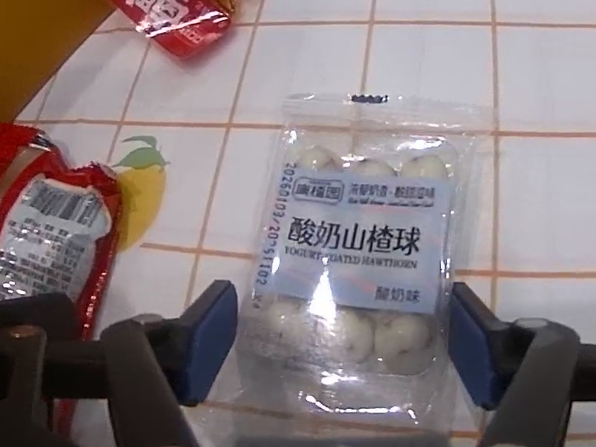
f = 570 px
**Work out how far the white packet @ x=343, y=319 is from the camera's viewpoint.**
approximately 0.146 m

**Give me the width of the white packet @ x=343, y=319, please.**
approximately 0.053 m

